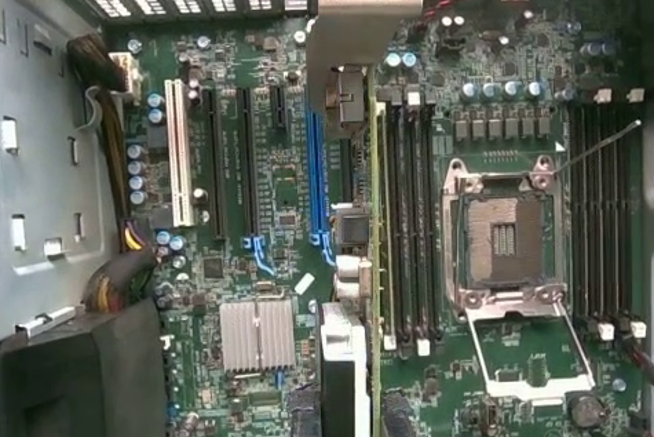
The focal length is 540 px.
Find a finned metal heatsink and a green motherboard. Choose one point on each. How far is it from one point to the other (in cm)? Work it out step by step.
Finned metal heatsink: at (255, 327), depth ≈ 33.3 cm
Green motherboard: at (252, 251), depth ≈ 33.3 cm
Difference in the image plane ≈ 4.6 cm
Depth difference = 33.3 - 33.3 = 0.0 cm
Straight-line distance = sqrt(difference in the image plane^2 + depth difference^2) = sqrt(4.6^2 + 0.0^2) = 4.6 cm
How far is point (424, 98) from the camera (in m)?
0.319
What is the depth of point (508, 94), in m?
0.330
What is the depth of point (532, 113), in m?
0.336
